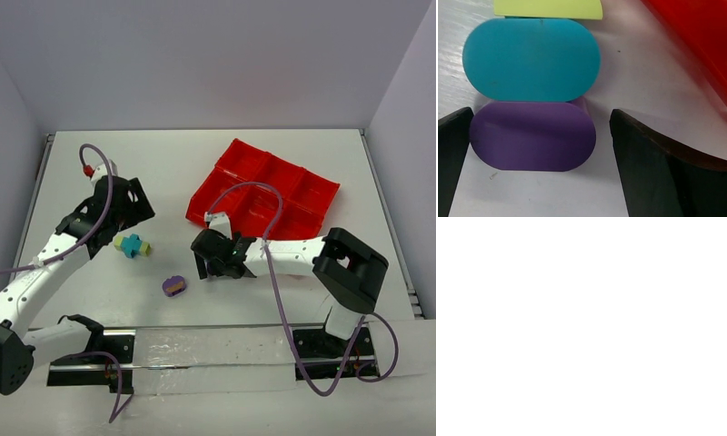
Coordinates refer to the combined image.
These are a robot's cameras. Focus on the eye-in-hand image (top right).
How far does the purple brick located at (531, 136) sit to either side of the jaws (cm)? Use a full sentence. In the left-right direction, the purple brick located at (531, 136) is displaced from the claw by 0.3 cm left.
